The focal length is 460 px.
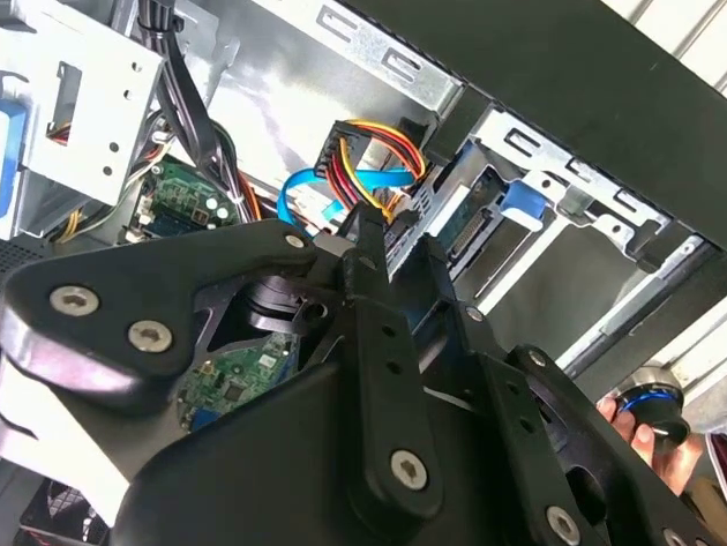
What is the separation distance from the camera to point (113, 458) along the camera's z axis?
0.059 metres

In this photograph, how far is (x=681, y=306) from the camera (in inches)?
6.93

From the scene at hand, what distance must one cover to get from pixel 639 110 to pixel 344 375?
12.5 centimetres

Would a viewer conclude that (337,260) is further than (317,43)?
No

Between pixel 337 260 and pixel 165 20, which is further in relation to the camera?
pixel 165 20

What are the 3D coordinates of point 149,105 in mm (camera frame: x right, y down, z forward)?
(-74, -58, 156)

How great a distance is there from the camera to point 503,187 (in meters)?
0.178

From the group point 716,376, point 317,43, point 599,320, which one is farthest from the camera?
point 716,376

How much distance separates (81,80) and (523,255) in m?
0.175

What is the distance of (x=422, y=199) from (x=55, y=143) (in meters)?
0.151

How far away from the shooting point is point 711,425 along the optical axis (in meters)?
0.736

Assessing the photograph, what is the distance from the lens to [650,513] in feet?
0.265

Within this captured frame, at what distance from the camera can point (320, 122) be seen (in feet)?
1.031

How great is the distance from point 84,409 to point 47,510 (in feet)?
1.134

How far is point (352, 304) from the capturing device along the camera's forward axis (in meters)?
0.095

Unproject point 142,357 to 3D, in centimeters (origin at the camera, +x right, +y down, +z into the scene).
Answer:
(-3.1, 1.2, 6.3)

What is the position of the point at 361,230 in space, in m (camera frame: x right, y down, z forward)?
(-0.001, -0.013, 0.135)

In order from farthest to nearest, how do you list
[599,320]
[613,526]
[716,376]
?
1. [716,376]
2. [599,320]
3. [613,526]

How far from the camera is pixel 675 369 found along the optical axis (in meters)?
0.429

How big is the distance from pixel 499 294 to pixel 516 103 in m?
0.086

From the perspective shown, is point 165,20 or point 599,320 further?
point 599,320

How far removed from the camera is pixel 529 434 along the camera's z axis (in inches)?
3.21

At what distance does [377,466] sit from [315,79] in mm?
285
